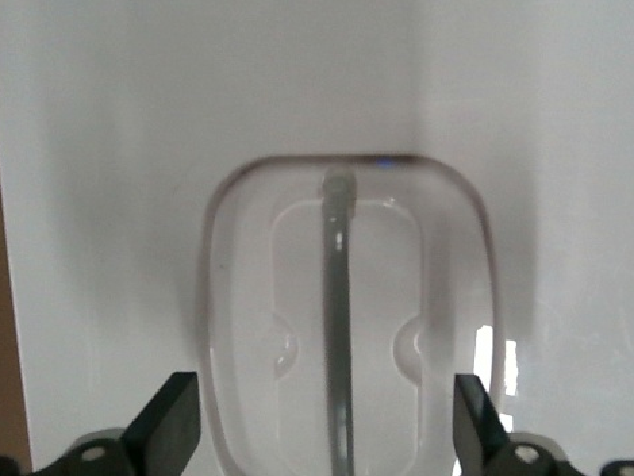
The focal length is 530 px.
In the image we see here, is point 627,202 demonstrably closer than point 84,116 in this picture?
Yes

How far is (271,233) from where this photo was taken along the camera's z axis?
164 mm

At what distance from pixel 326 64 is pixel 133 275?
9.2 cm

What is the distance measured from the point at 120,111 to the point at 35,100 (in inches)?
1.12

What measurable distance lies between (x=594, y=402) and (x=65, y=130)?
0.185 metres

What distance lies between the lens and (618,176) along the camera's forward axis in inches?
5.59

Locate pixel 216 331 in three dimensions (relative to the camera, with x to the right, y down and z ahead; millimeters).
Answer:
(-32, 30, 175)

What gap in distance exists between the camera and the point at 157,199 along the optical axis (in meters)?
0.169

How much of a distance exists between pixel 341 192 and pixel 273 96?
0.035 m

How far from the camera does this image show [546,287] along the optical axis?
0.501 ft

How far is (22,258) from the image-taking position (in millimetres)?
182

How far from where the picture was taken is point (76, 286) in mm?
181

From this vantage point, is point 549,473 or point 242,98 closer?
point 549,473

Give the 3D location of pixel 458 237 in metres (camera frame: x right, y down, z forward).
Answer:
(0.043, 0.000, 0.154)

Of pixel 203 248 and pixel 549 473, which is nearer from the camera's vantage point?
pixel 549 473

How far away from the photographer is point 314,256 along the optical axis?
0.530ft

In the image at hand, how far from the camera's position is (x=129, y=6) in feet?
0.513

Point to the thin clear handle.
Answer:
(338, 327)
